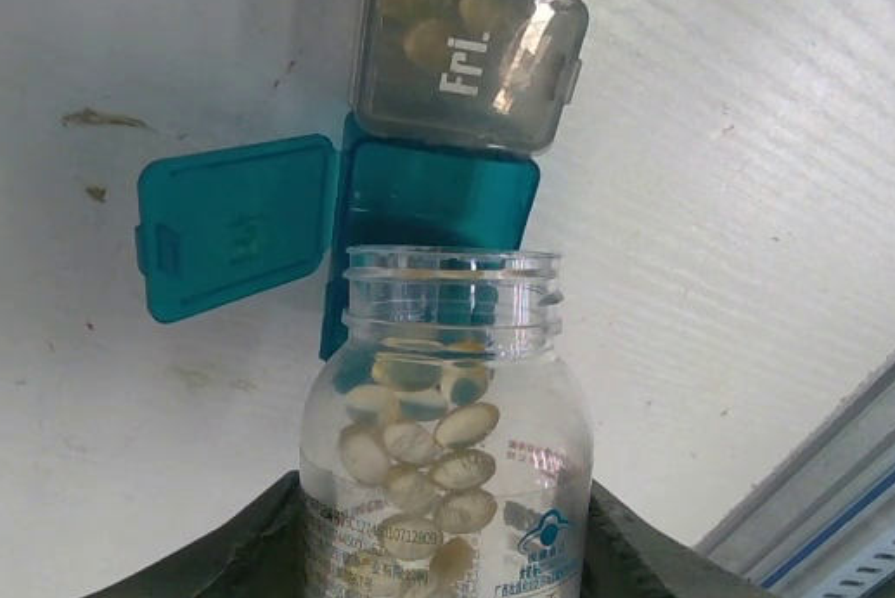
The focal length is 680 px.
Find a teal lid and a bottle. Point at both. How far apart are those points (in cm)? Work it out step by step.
Teal lid: pixel (232, 219), depth ~ 11.4 cm
Bottle: pixel (449, 439), depth ~ 9.7 cm
Difference across the image ~ 5.1 cm
Depth difference = 11.4 - 9.7 = 1.7 cm
Distance = sqrt(difference across the image**2 + depth difference**2) = sqrt(5.1**2 + 1.7**2) = 5.4 cm
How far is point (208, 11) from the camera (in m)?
0.125
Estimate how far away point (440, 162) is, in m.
0.129
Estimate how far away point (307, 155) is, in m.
0.119
